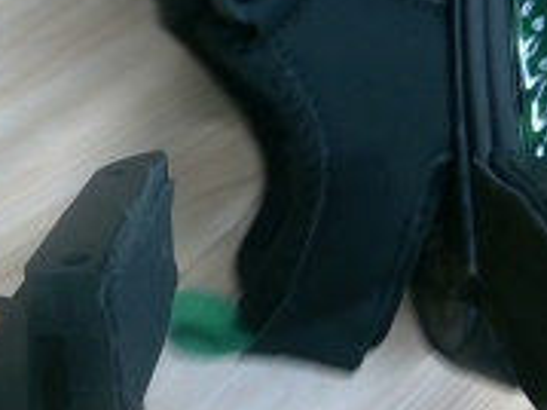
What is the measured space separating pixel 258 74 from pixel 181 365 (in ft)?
0.245

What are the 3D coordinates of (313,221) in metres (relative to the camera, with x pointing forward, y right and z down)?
(0.137, 0.008, 0.004)

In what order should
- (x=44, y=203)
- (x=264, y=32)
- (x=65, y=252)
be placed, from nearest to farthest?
(x=65, y=252) < (x=264, y=32) < (x=44, y=203)

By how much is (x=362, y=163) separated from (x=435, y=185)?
0.056 ft

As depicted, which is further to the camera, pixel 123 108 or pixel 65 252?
pixel 123 108

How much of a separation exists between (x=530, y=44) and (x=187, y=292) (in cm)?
9.7

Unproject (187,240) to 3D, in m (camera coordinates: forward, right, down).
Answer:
(0.164, -0.021, 0.009)

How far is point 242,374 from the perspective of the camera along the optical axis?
0.167 meters

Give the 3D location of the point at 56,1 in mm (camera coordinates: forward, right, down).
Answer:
(156, -51, -47)

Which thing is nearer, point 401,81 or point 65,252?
point 65,252

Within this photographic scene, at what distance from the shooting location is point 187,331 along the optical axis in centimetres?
15.6

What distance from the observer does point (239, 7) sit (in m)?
0.122

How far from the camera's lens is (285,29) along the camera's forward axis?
127 millimetres

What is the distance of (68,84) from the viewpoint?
0.156m

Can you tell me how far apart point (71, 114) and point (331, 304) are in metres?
0.074

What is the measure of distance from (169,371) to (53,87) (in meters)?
0.072

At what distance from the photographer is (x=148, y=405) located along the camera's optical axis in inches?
6.22

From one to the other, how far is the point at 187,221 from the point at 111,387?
86 mm

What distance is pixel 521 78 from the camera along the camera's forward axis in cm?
14.4

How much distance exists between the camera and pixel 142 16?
0.536 ft

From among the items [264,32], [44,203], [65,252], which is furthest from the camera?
[44,203]

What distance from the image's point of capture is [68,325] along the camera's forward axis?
0.077 m
